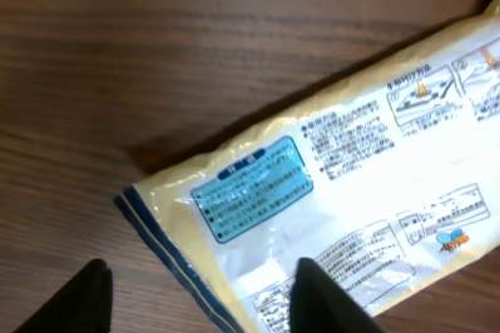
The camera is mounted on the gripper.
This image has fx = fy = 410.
How far should you strafe to line up with the snack packet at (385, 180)? Reply in plain English.

For the snack packet: 10.0 centimetres to the right.

How deep is the snack packet relative to the fingertips, in the gripper's pointing direction? Reply in plain English.

10.8 centimetres in the pointing direction.

